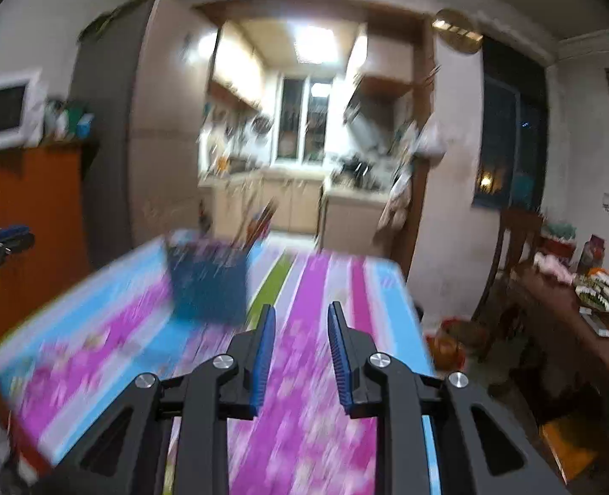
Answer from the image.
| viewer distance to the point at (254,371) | 70 mm |
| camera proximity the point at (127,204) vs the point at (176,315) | the point at (176,315) |
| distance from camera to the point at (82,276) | 862 mm |
